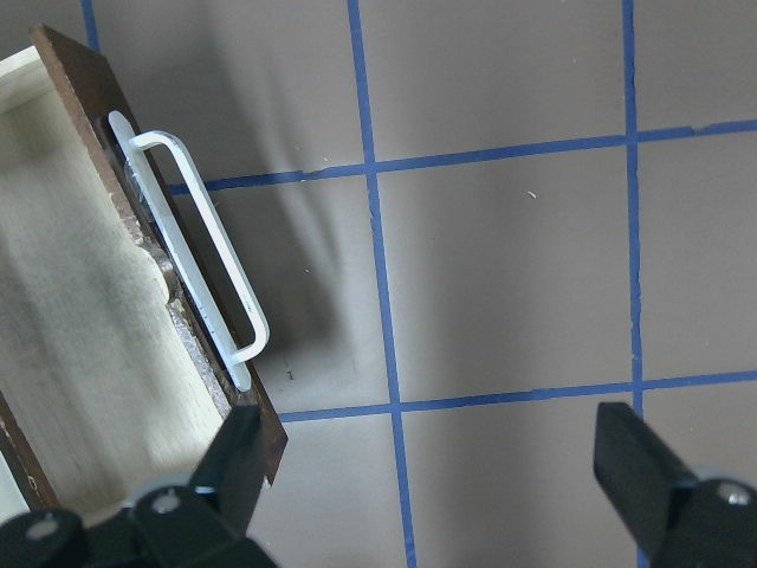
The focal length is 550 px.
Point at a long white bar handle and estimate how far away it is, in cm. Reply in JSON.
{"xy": [135, 144], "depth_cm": 35.7}
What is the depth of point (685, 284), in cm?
52.3
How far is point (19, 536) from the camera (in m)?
0.091
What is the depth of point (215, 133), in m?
0.505
